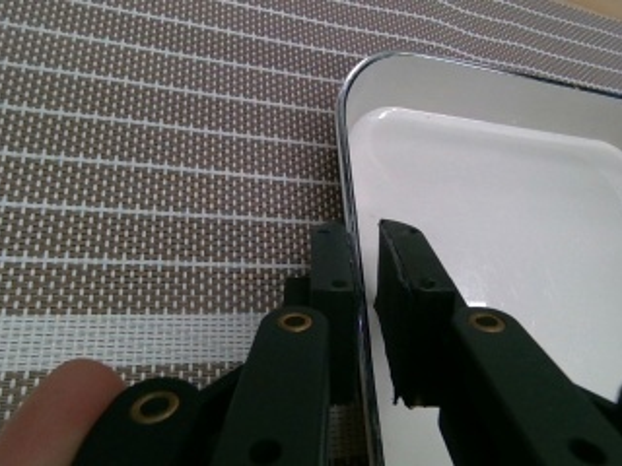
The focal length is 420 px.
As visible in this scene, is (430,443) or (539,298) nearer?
(430,443)

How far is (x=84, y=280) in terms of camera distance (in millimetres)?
97

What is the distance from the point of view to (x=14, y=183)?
10.1 centimetres

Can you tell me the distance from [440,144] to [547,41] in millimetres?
103

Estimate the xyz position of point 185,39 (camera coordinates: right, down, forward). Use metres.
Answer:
(-0.039, -0.060, 0.130)

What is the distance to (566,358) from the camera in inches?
4.81

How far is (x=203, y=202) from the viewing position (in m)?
0.11

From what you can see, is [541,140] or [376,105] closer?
[376,105]

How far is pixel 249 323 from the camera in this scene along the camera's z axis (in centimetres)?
10.4

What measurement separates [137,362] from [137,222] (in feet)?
0.11

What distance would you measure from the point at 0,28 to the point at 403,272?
122mm

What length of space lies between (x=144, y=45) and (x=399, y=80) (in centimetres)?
7.8

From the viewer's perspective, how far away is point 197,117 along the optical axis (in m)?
0.12

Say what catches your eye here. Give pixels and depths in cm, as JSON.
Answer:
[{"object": "tray", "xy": [516, 224], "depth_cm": 14.2}, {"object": "woven placemat", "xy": [109, 146], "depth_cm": 11.1}]

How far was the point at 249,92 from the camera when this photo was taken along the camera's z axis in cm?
13.1

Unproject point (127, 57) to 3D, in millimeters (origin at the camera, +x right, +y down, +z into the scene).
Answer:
(-53, -51, 122)

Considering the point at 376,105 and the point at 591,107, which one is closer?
the point at 376,105

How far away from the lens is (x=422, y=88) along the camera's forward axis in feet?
0.45
